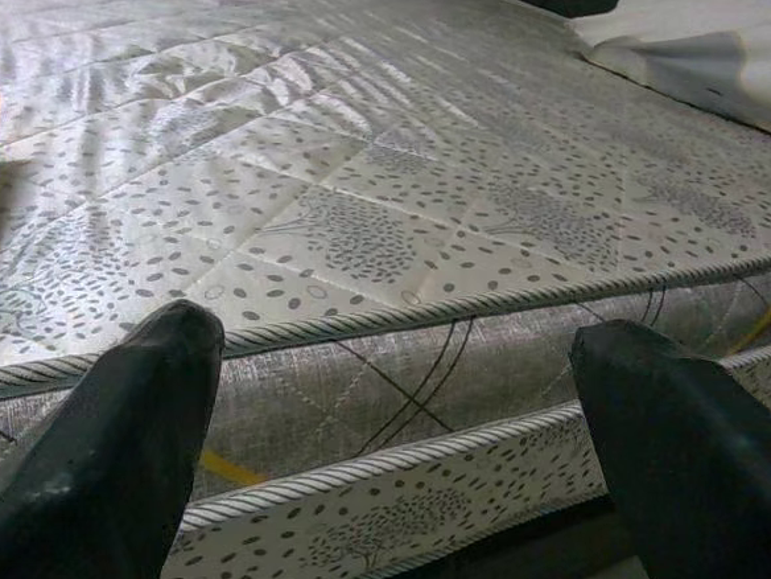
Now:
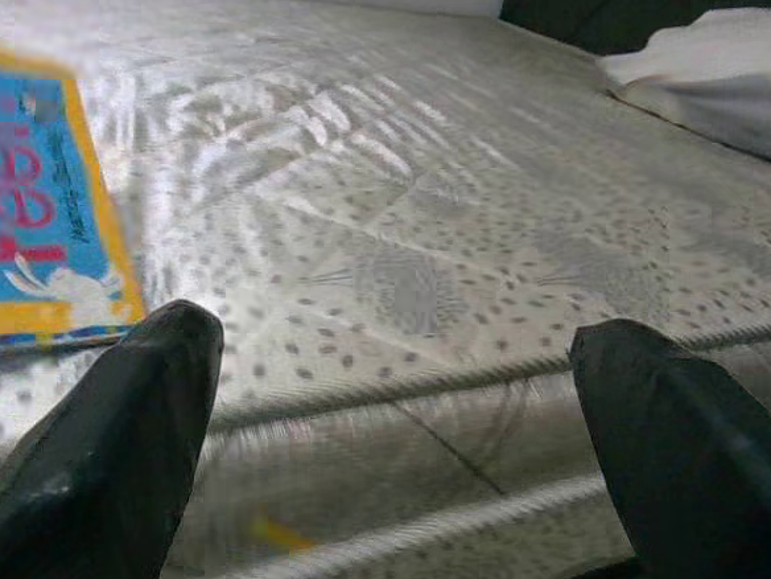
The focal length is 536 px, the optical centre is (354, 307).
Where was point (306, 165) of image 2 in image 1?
[266, 124]
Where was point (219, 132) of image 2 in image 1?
[178, 93]
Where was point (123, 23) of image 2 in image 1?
out of view
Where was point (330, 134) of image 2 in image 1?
[292, 94]
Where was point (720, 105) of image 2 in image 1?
[685, 64]
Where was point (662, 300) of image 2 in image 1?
[610, 247]
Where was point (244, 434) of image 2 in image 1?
hidden
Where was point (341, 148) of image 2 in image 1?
[302, 108]
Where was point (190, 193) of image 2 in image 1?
[145, 151]
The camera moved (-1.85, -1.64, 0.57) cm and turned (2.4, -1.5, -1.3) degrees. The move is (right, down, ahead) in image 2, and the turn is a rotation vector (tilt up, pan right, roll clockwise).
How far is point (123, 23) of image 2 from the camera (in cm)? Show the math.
Same point in image 1: out of view, so can't triangulate
Estimated depth ≈ 78.9 cm
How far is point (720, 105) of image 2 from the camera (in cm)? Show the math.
Same point in image 1: (685, 64)
Lens distortion: small
With the camera's turn undone = (685, 64) rotated by (-2.4, 1.5, 1.3) degrees = (704, 94)
Disparity in x = 704 - 720 = -16 px
Pixels from centre = 704 - 354 = 350 px
Depth = (focal length · move right - pixels from centre · move ahead) / disparity = (536 · (-1.85) - 350 · 0.57) / (-16) = (-991.6 - 199.5) / (-16) = -1191.1 / (-16) = 74.4 cm
